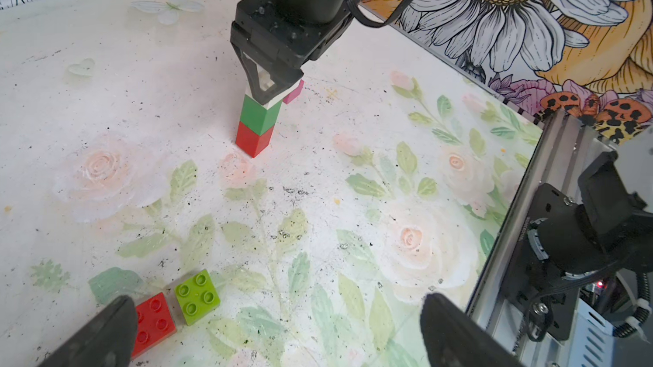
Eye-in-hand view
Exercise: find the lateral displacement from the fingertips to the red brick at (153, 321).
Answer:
108 mm left.
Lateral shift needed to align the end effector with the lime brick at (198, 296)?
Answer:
76 mm left.
